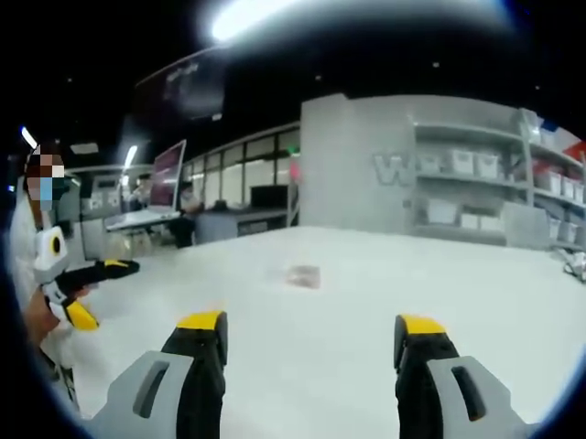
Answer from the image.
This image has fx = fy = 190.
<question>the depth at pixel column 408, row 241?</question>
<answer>846 millimeters.</answer>
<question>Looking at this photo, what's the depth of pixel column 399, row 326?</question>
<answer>92 millimeters.</answer>
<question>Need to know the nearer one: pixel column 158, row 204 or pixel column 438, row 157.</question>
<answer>Pixel column 158, row 204.</answer>
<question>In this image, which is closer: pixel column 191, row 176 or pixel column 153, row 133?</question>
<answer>Pixel column 153, row 133.</answer>
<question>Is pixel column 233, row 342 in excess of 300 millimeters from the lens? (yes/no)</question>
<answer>No.</answer>
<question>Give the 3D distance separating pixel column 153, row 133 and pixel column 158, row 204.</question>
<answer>282 millimeters.</answer>
